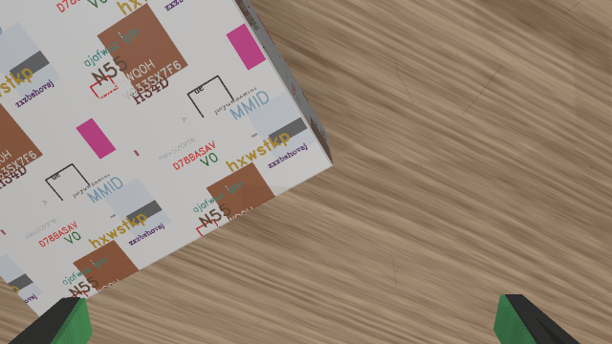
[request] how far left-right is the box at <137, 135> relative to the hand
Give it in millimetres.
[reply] left 67
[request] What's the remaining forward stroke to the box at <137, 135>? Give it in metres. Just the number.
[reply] 0.091
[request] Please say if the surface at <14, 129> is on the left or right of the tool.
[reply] left
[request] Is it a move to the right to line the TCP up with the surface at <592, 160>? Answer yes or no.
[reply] Yes.
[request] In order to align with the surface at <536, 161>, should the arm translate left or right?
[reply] right
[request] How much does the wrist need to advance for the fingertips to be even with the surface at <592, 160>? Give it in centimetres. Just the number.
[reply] 14.0
